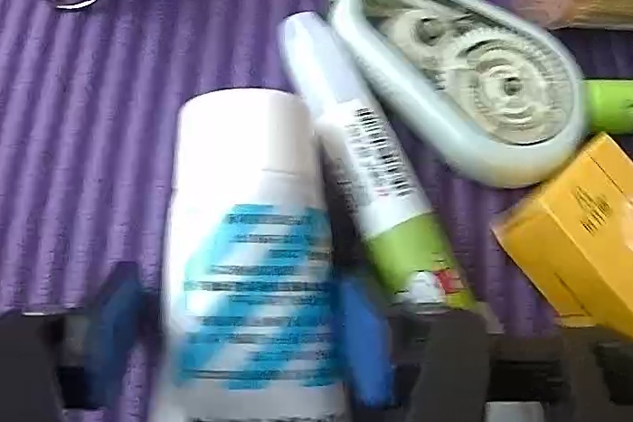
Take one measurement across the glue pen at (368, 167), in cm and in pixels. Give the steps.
Real size ≈ 1.8 cm
Edges: (338, 182), (403, 152)
Size in the image = √((403 − 338)² + (182 − 152)²) = 72 px
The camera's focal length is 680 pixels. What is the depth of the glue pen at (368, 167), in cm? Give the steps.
Distance = focal length × real size / size in the image = 680 × 1.8 / 72 = 17.0 cm
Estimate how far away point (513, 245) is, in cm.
16.0
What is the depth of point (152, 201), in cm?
17.8
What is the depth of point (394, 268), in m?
0.154
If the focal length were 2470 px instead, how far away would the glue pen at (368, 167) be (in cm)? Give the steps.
Distance = focal length × real size / size in the image = 2470 × 1.8 / 72 = 61.8 cm
